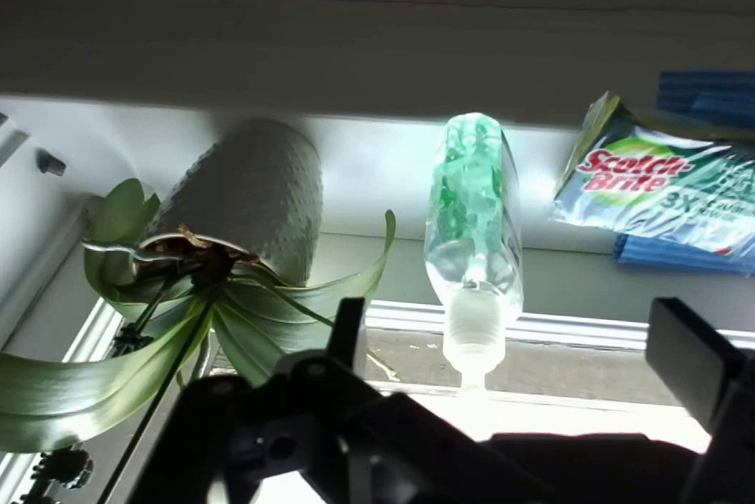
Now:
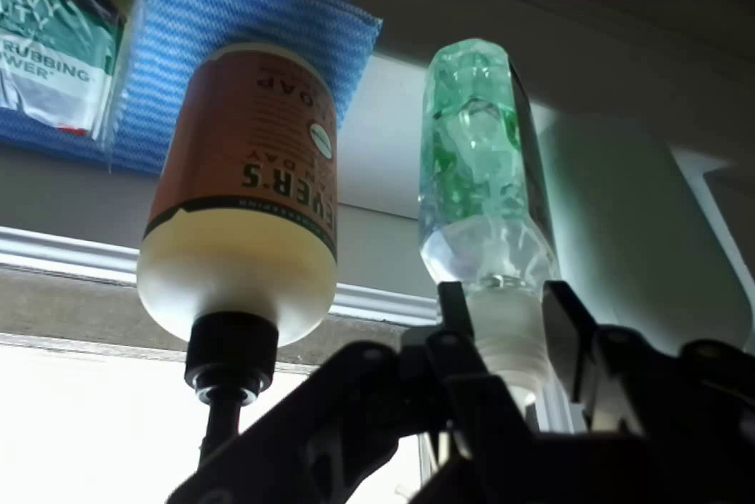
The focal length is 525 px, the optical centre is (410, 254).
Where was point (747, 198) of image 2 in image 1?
out of view
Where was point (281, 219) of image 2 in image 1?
out of view
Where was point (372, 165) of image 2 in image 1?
out of view
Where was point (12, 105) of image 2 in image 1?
[691, 241]
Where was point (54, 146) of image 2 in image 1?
[674, 262]
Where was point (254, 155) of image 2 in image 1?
out of view
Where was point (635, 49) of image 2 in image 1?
out of view
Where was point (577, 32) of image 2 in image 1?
out of view
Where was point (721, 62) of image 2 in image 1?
out of view
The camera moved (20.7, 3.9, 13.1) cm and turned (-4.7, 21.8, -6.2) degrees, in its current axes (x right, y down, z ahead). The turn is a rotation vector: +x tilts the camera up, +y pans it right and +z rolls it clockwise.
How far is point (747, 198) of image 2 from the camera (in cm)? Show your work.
Same point in image 1: out of view, so can't triangulate
Depth by eye ~ 31.7 cm
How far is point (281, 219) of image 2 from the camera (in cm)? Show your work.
Same point in image 1: out of view, so can't triangulate
Depth by eye ~ 17.0 cm
